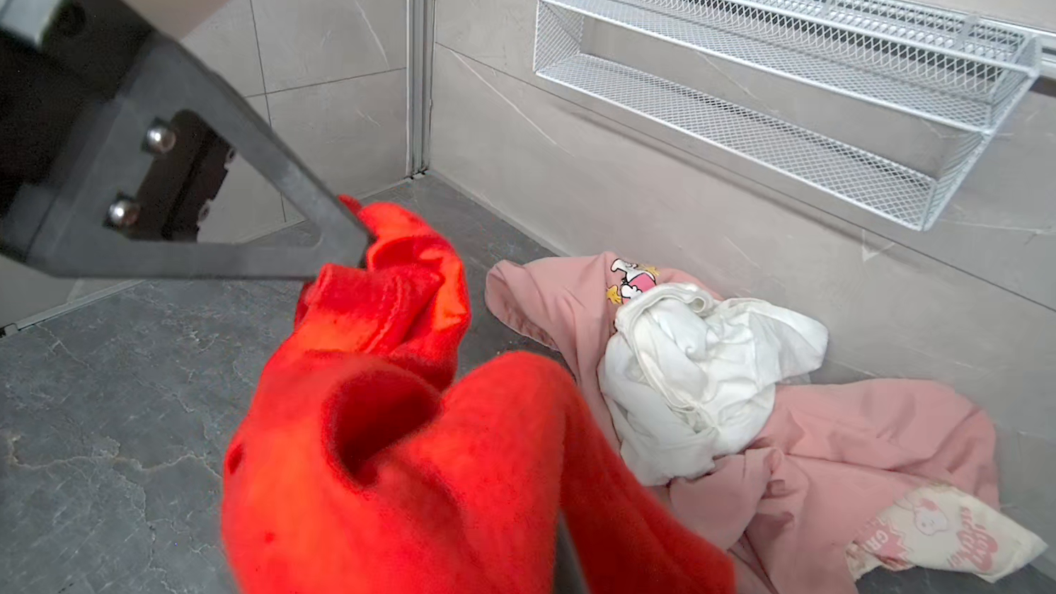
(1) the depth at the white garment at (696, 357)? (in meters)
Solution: I'd say 0.470 m.
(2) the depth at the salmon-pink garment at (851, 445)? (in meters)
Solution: I'd say 0.478 m.
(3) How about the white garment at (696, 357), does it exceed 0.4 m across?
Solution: no
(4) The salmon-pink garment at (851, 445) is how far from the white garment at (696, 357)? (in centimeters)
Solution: It comes to 18.2 cm.
